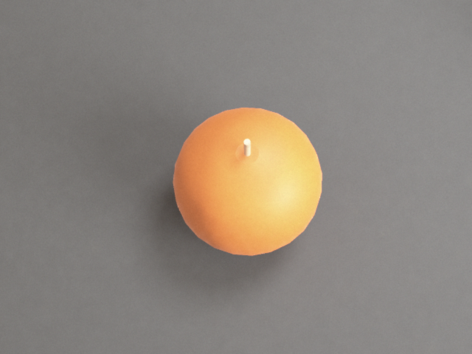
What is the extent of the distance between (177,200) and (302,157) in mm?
55

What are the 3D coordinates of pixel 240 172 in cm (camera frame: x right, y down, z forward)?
(0.2, -0.2, 25.4)

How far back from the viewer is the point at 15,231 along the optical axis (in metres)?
0.306

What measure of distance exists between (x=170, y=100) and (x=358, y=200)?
105 mm

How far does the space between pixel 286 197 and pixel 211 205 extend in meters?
0.029

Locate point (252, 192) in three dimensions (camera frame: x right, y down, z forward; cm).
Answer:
(0.6, 0.6, 25.3)

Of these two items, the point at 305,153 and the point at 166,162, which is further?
the point at 166,162

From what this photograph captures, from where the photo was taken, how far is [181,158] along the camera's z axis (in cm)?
27.1

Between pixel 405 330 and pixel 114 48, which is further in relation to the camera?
pixel 114 48

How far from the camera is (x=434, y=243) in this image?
0.986 ft

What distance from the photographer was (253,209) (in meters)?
0.253

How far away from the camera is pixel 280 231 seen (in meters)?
0.262

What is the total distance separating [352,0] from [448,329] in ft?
0.576

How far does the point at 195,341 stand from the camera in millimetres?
286

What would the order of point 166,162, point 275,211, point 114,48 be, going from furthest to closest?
point 114,48, point 166,162, point 275,211

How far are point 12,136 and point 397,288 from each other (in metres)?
0.197

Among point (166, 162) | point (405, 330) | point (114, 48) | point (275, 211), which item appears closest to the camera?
point (275, 211)

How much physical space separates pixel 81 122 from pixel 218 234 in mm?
108

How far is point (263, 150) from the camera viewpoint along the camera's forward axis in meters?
0.257

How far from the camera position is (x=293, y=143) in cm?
26.3

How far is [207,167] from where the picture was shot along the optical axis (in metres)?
0.257

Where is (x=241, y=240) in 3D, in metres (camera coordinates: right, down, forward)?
(0.002, 0.025, 0.261)
